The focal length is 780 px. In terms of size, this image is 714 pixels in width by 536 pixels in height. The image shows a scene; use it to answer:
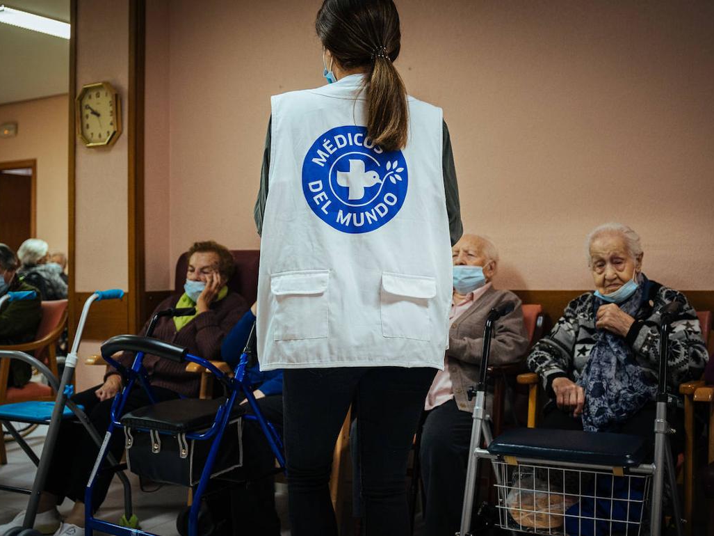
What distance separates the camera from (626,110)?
3144 mm

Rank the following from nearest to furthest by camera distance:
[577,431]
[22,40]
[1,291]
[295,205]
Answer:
[295,205] < [577,431] < [1,291] < [22,40]

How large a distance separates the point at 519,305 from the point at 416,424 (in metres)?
1.59

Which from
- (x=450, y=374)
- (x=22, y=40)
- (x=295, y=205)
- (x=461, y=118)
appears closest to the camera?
(x=295, y=205)

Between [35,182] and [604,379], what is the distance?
7.83 meters

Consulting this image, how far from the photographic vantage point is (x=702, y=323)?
112 inches

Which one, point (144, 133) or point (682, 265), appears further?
point (144, 133)

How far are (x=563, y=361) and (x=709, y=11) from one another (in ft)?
4.84

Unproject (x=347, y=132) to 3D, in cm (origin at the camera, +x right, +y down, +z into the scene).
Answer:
(-2, -25, 143)

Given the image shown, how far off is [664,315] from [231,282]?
1.97 meters

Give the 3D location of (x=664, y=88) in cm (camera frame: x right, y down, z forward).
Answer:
(121, -70, 308)

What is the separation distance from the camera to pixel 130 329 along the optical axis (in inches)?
155

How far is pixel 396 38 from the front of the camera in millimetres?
1501

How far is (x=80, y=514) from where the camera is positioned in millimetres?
2787

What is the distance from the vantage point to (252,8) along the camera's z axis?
160 inches

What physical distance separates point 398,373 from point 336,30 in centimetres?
64

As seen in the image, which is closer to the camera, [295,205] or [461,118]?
[295,205]

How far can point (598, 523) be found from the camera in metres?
2.19

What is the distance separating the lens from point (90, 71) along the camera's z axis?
4122 mm

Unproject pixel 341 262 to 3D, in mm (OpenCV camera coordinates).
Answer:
(-27, -9, 1387)

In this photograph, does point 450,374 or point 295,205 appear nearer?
point 295,205

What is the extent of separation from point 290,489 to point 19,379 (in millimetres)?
2695

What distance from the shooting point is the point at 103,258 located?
407 centimetres
